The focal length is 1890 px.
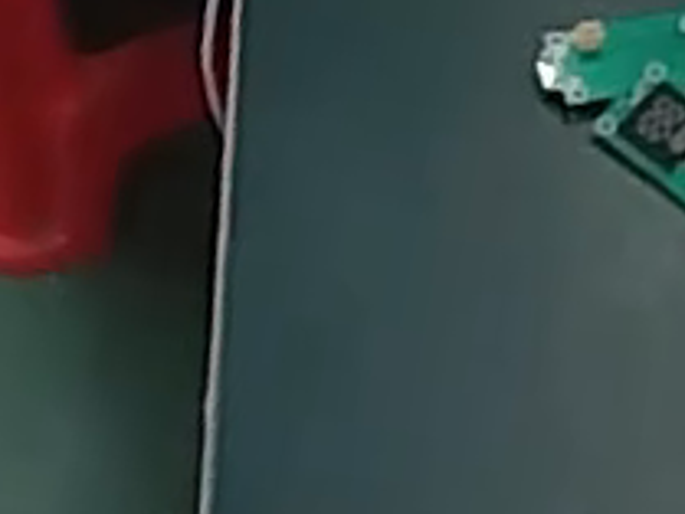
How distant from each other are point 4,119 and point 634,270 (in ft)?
2.990

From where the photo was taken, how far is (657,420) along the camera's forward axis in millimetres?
344

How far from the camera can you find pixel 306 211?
37.5 cm

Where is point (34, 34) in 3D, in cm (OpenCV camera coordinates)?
(-19.3, -14.0, 118.6)

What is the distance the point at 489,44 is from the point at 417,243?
0.173 ft

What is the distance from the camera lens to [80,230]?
4.138 feet

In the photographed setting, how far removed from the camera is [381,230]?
37.2 centimetres

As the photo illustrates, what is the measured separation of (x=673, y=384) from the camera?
34.9 cm

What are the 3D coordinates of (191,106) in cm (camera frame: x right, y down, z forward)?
(-9.5, -9.5, 118.9)

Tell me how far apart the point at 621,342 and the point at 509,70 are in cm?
6.9

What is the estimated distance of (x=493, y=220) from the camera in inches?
14.72

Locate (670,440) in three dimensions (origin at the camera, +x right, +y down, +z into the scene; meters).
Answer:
(0.059, 0.033, 0.341)

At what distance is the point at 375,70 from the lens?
0.396m

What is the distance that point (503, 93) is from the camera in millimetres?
390

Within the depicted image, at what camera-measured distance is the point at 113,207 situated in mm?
1247
